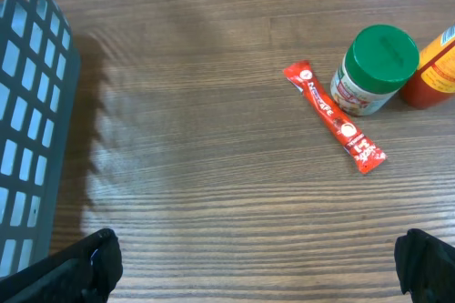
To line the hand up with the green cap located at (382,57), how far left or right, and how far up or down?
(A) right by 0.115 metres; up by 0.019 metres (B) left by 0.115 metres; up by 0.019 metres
(A)
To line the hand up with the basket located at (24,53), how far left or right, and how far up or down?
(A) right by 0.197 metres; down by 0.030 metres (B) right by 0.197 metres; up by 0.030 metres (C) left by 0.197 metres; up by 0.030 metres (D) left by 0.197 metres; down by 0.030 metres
(C)
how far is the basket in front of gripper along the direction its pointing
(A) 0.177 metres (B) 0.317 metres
(A)
